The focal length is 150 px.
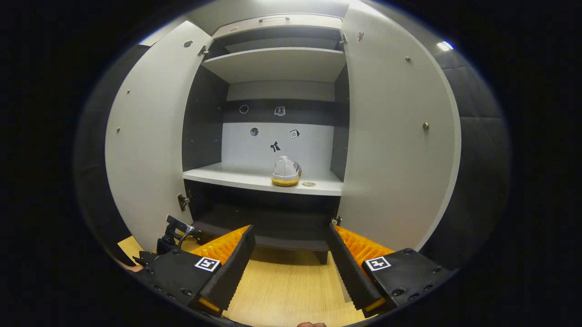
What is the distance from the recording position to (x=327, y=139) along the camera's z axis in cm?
57.8

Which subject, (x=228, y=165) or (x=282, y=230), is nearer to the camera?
(x=282, y=230)

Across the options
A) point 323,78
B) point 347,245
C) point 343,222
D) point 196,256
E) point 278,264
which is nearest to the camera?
point 196,256

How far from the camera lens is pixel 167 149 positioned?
284mm

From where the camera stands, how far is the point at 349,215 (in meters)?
0.27

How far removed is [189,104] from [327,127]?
526 mm

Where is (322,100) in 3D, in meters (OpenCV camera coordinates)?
(0.126, -0.317, 0.541)

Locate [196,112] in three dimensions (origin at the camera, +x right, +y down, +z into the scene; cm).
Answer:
(-32.3, -20.8, 38.2)

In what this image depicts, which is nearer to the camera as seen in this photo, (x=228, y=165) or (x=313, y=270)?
(x=313, y=270)

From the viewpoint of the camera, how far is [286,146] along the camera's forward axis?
0.59m

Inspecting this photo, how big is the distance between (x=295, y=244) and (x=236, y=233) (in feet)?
0.99

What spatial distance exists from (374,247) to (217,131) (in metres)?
0.65

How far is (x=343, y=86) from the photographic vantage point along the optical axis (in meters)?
0.39

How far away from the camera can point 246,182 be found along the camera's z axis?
1.173ft

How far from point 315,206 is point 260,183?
1.078ft

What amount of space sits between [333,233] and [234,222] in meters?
0.41

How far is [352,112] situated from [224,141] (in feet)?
1.78

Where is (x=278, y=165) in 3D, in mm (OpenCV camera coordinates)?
(-30, -4, 338)

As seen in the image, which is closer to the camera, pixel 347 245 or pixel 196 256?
pixel 196 256

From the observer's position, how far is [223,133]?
23.37 inches

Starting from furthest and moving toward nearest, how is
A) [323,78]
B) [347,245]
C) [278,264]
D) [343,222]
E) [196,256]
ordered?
[323,78], [278,264], [343,222], [347,245], [196,256]

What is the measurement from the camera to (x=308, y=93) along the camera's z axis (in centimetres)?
53.8

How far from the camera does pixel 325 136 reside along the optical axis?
0.57 m
